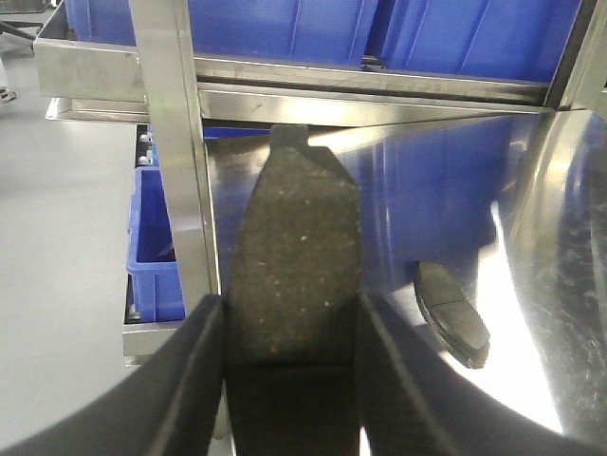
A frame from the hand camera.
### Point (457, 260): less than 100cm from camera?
yep

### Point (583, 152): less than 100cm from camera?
yep

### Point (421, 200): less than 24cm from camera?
nope

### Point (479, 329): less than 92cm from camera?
yep

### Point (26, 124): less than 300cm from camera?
yep

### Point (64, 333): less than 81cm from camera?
nope

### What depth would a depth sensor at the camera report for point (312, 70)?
66.4cm

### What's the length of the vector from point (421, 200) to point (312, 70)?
25.4cm

